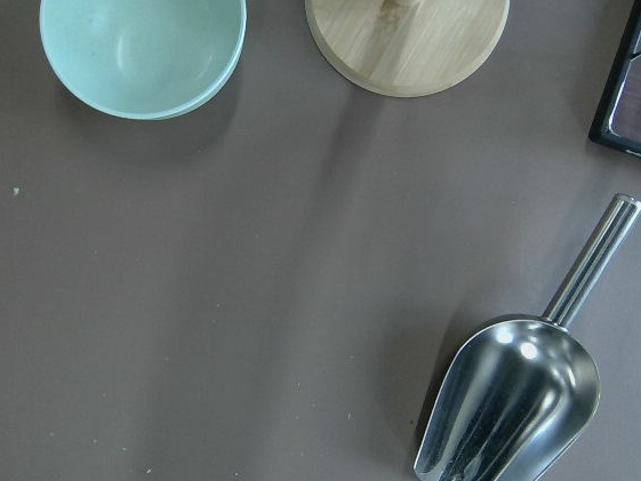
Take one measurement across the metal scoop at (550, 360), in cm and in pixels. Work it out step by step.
Real span: about 8.1 cm
Opposite edges: (508, 318), (595, 405)
Apparent span = sqrt((595 - 508)^2 + (405 - 318)^2) = 123 px
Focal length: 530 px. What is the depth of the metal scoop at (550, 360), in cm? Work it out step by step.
Distance from the camera = focal length * real span / apparent span = 530 * 8.1 / 123 = 34.9 cm
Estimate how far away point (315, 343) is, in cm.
38.9
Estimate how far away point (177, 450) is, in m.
0.388
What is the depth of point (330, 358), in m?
0.388
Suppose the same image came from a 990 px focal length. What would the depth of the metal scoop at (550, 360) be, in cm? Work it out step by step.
Distance from the camera = focal length * real span / apparent span = 990 * 8.1 / 123 = 65.2 cm
